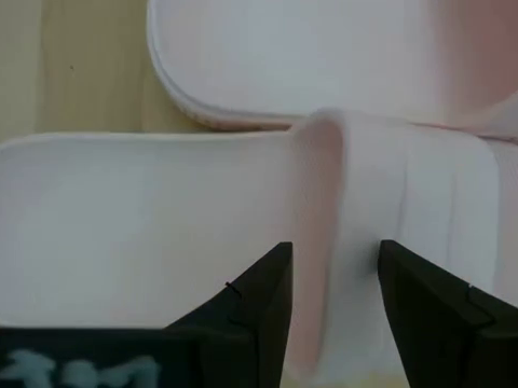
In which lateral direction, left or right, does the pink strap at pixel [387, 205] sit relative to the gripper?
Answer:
right
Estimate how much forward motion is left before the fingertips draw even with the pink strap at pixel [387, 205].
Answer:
9 mm
